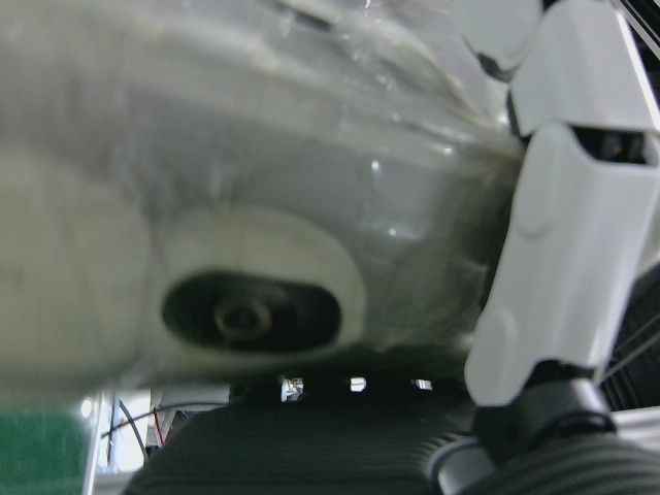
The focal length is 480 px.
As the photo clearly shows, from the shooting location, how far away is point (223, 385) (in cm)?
15.5

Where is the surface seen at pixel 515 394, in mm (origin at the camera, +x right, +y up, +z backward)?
(41, -32, -108)

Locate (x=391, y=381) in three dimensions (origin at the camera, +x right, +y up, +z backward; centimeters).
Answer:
(2.0, -4.3, -15.8)

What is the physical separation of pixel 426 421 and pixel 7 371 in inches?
4.74

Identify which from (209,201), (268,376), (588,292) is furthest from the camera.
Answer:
(268,376)

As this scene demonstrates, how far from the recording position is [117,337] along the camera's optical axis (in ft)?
0.44

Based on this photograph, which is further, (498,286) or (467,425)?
(467,425)

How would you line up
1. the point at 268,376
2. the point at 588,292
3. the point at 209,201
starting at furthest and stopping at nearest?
the point at 268,376
the point at 209,201
the point at 588,292

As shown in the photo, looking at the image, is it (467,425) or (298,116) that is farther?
(467,425)

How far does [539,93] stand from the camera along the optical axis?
110 millimetres

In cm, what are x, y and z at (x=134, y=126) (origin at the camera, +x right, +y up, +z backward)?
(-4.5, 2.9, -11.0)

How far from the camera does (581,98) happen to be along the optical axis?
102mm

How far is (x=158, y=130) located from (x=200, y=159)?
1.1cm

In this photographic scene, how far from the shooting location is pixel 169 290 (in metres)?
0.13

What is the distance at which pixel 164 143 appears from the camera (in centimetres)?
11.3

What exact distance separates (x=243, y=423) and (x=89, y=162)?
0.08 meters

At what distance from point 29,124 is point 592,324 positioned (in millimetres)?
133

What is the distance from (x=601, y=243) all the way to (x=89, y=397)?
0.15 m

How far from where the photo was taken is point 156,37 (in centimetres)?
10.6

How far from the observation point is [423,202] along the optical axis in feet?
0.40

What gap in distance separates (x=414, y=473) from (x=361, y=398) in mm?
41

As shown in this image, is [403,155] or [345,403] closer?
[403,155]

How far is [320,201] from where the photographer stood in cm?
12.1
